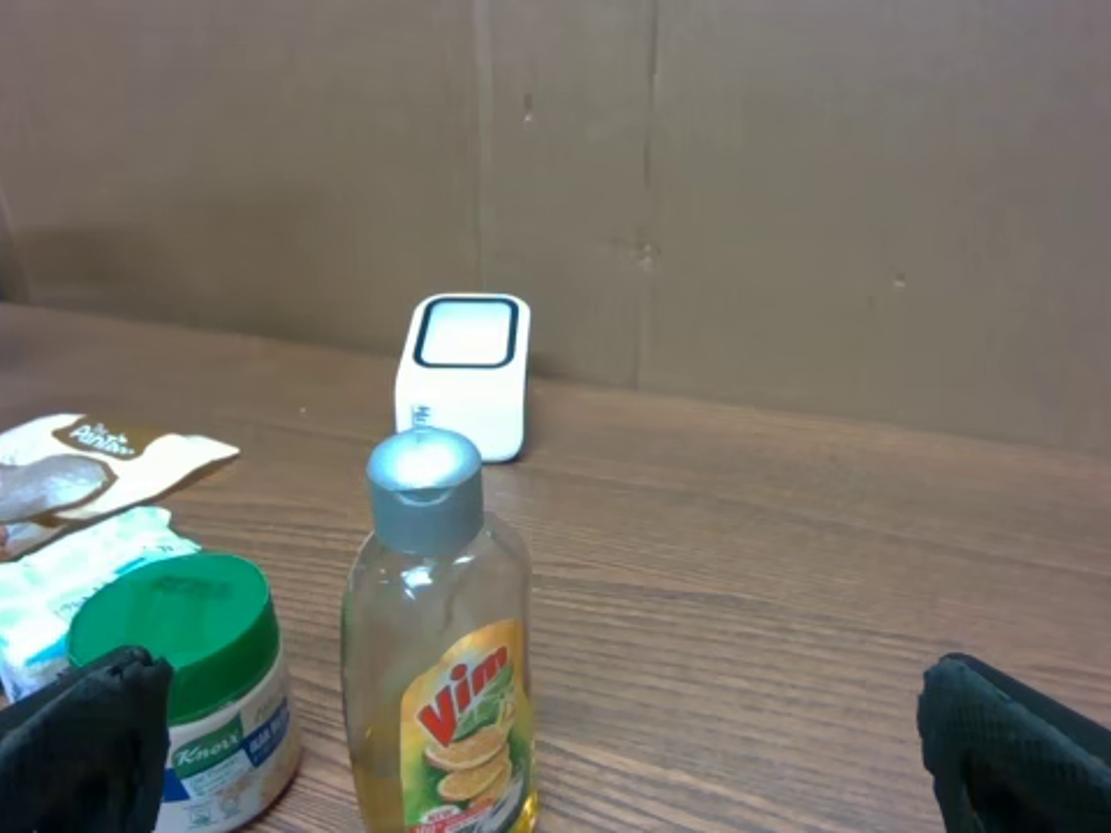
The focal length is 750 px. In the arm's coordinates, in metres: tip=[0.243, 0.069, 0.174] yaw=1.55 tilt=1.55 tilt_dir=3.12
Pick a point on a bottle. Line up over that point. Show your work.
Bottle: at (443, 674)
Going straight down, the gripper lands: below the picture
Error right in the picture ≈ -0.034 m
Error up in the picture ≈ 0.087 m
Picture right, in the arm's axes = (cos(yaw), sin(yaw)) = (cos(1.55), sin(1.55)) = (0.021, 1.000)
Picture up, in the arm's axes = (-sin(yaw), cos(yaw)) = (-1.000, 0.021)
Move = error right × picture right + error up × picture up = -0.034 × (0.021, 1.000) + 0.087 × (-1.000, 0.021) = (-0.088, -0.032) m
New position = tip + move = (0.243, 0.069) + (-0.088, -0.032) = (0.155, 0.037) m
Length of the move = √((-0.088)² + (-0.032)²) = 0.094 m
Lined up before the move (within 0.02 m)? 0.094 ≥ 0.02, so no
